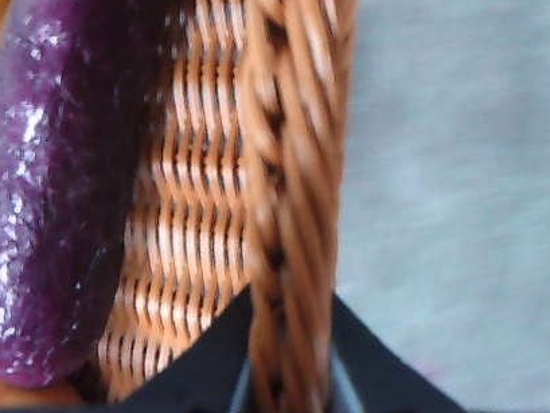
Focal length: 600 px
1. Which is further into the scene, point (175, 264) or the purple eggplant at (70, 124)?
Farther: point (175, 264)
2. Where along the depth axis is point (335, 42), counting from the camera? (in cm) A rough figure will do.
I'd estimate 9 cm.
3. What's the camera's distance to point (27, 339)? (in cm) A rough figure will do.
Estimated at 15 cm.
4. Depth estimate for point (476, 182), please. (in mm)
Roughly 198 mm.
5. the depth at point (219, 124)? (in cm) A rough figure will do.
I'd say 16 cm.
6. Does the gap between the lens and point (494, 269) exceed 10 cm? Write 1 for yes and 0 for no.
1
